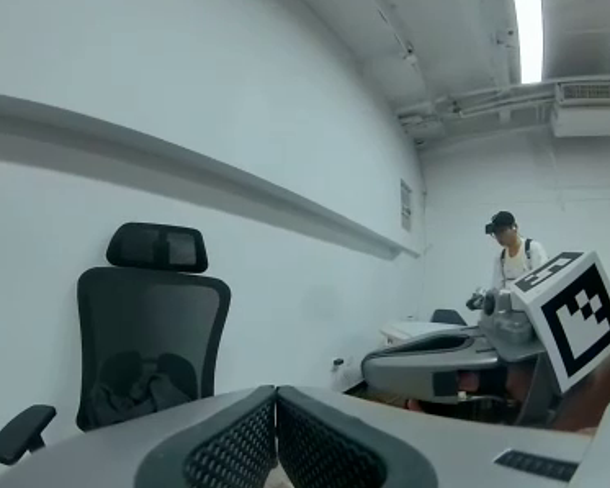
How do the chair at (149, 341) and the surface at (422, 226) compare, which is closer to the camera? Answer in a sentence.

From the camera's viewpoint, the closer of the chair at (149, 341) and the surface at (422, 226) is the chair at (149, 341).

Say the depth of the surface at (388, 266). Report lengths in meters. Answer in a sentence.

The distance from the camera to the surface at (388, 266) is 2.55 m.

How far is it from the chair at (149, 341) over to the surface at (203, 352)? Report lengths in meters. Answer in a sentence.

Between the chair at (149, 341) and the surface at (203, 352), the distance is 0.18 m.

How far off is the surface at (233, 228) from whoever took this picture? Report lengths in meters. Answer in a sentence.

Along the camera's viewing axis, the surface at (233, 228) is 1.12 m out.

